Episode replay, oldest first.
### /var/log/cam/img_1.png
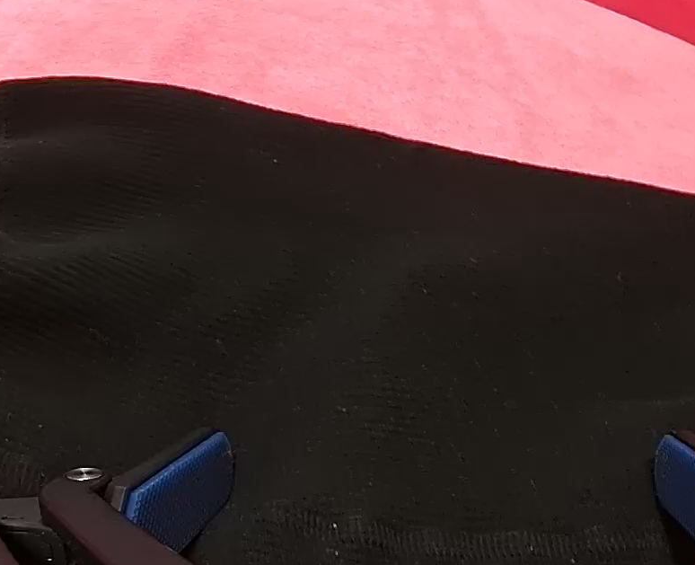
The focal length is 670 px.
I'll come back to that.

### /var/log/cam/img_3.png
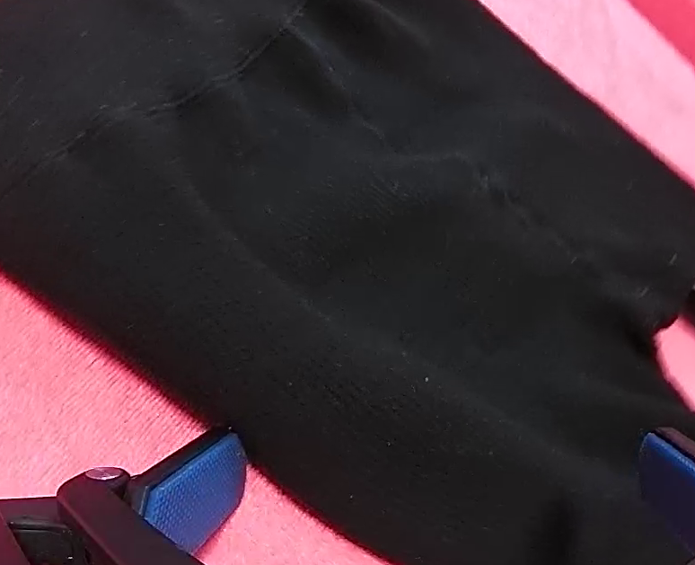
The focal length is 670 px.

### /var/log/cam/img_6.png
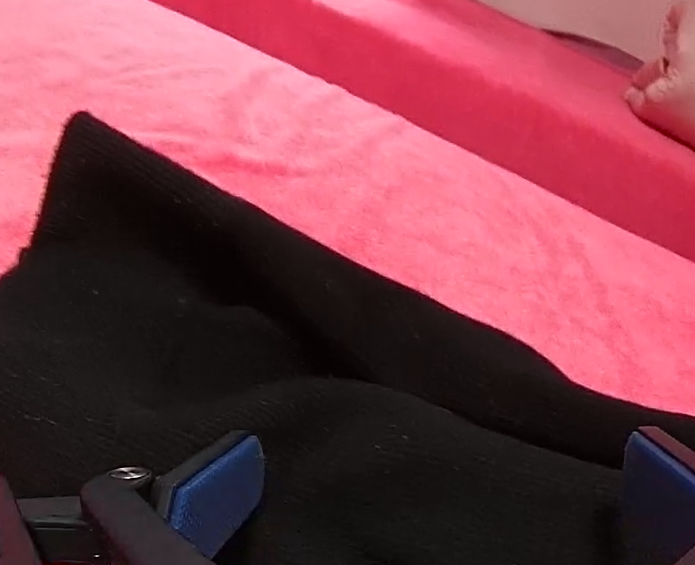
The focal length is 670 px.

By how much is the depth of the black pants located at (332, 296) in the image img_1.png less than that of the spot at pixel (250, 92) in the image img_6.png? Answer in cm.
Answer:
21.7
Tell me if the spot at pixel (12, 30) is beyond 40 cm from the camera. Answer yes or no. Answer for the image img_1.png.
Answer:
No.
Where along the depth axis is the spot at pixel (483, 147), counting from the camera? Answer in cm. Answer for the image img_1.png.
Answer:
25.5
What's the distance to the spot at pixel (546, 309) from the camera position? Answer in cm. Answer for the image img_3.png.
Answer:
24.2
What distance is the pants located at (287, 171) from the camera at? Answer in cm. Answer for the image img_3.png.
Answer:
21.1
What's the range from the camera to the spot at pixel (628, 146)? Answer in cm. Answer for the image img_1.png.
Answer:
28.0
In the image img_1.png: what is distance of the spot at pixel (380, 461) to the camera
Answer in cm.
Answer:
14.1
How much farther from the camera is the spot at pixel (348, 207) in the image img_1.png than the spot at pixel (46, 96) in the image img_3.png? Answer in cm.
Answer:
4.6
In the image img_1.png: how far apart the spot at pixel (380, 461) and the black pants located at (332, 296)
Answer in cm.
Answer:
5.0
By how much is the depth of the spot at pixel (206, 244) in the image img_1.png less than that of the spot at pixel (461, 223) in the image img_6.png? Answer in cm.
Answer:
17.8
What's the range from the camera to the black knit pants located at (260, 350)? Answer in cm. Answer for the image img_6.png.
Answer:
19.7
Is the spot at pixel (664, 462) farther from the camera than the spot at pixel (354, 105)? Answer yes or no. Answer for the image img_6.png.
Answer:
No.
